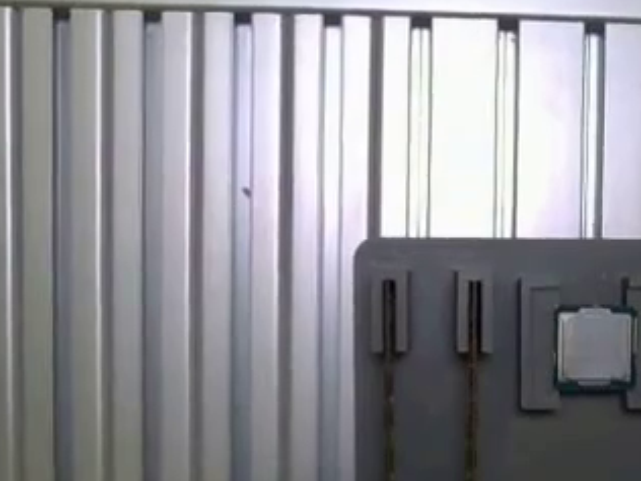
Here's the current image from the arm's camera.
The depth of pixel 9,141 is 38.9cm.
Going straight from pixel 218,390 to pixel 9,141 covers 14.4cm.
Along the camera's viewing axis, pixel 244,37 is 38.2cm out.
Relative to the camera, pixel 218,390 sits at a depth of 36.8cm.
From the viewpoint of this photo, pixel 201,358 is 37.0cm away.
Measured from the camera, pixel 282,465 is 36.2cm away.
